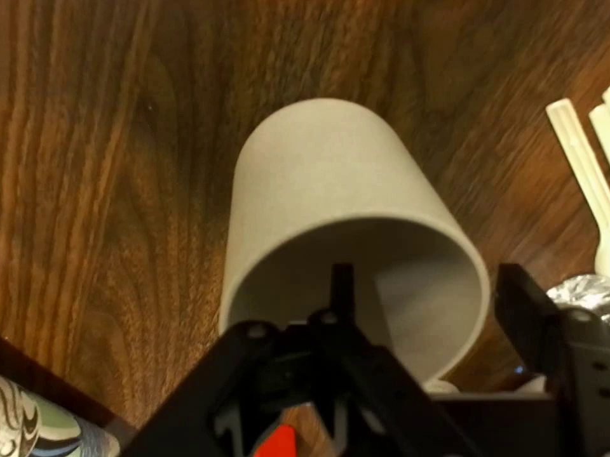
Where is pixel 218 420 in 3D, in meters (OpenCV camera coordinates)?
(-0.016, 0.037, 0.090)

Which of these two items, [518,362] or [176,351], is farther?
[518,362]

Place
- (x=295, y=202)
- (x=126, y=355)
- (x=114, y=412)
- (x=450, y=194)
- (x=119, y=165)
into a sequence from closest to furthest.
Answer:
(x=295, y=202) → (x=119, y=165) → (x=450, y=194) → (x=126, y=355) → (x=114, y=412)

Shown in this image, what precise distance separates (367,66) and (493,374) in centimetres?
24.1

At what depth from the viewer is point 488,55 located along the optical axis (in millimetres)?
197

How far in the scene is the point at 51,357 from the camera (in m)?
0.277

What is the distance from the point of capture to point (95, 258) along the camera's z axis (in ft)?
0.791

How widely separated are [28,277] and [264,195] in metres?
0.160

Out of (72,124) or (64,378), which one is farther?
(64,378)

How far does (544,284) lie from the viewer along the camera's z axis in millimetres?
278

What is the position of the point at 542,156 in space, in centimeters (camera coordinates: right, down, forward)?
(12.0, -3.7, 22.7)

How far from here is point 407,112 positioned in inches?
8.24

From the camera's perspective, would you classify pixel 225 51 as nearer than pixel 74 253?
Yes

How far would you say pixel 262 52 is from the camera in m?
0.191

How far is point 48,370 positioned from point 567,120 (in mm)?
312

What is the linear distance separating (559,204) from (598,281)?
0.211ft

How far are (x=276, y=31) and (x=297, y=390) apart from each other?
138 millimetres

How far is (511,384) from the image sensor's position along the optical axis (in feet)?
1.088

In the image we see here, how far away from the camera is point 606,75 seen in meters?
0.207

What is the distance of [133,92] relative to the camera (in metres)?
0.197

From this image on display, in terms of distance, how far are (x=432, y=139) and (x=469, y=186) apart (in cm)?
3.6

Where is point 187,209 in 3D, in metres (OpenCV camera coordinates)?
(-0.056, -0.009, 0.229)

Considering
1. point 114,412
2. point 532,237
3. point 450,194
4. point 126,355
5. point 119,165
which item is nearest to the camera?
point 119,165
